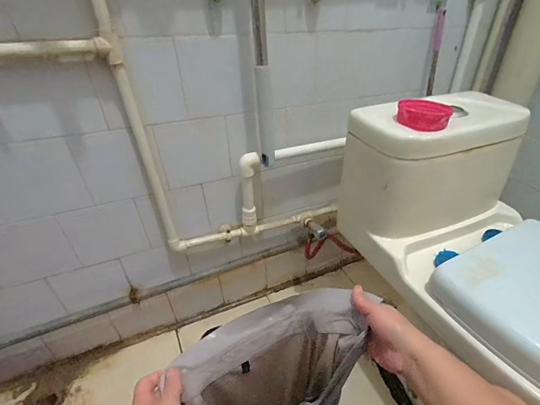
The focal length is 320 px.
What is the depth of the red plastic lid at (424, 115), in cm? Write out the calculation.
Edges: (397, 107), (450, 118)
Actual size ≈ 9.7 cm
Apparent size = √((450 − 397)² + (118 − 107)²) = 54 px
Depth = focal length × actual size ÷ apparent size = 320 × 9.7 ÷ 54 = 57.5 cm
